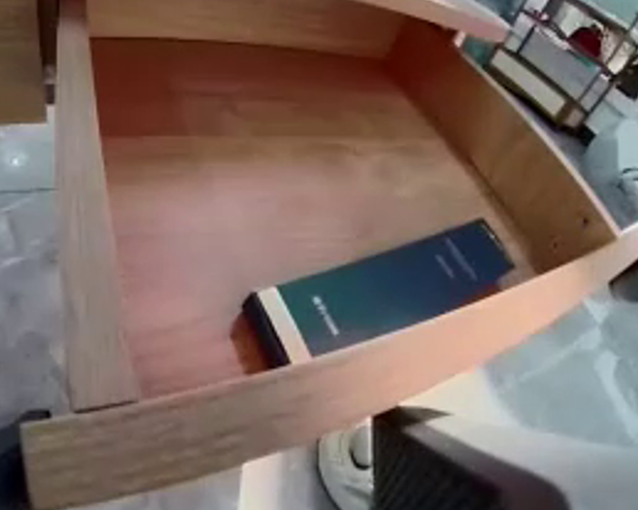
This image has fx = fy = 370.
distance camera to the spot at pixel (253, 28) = 27.9 cm
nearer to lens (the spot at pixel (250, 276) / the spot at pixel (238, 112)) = the spot at pixel (250, 276)
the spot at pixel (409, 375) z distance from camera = 9.1 cm
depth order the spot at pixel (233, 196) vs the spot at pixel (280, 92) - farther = the spot at pixel (280, 92)
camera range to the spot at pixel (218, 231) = 18.8 cm
